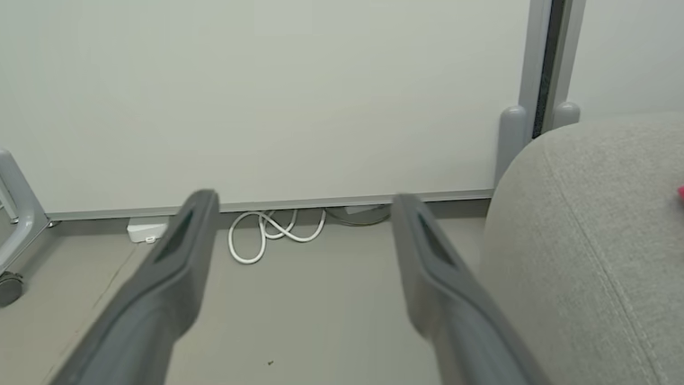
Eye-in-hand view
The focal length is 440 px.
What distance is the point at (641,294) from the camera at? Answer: about 27.9 cm
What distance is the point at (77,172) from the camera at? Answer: about 82.3 cm
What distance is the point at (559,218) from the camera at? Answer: about 36.7 cm
